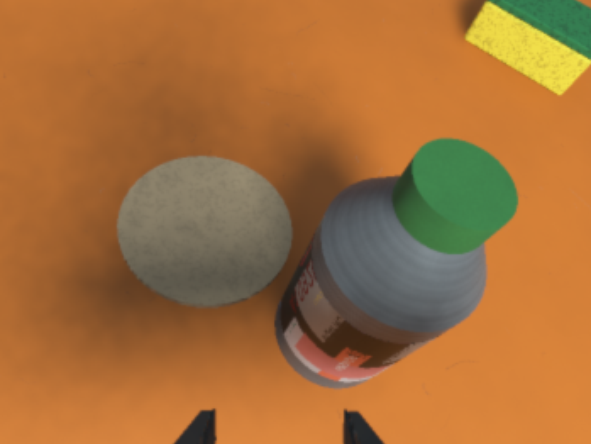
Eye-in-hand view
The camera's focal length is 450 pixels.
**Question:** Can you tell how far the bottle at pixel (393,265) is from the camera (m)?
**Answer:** 0.130 meters.

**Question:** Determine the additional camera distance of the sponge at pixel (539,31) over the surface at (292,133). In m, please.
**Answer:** 0.061 meters.

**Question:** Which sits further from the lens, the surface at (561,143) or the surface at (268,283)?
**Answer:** The surface at (561,143).

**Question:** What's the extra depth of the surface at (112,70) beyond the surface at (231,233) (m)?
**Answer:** 0.047 meters.

